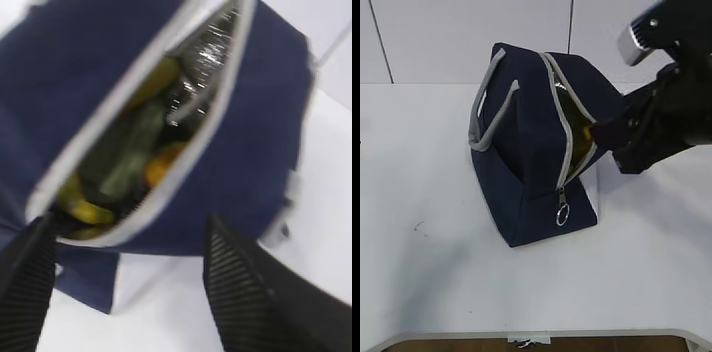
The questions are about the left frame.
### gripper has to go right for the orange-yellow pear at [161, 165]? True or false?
True

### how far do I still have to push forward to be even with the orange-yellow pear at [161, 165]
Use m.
Roughly 0.194 m

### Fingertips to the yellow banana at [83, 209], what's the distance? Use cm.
Roughly 12.3 cm

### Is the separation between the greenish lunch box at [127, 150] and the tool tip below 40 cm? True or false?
True

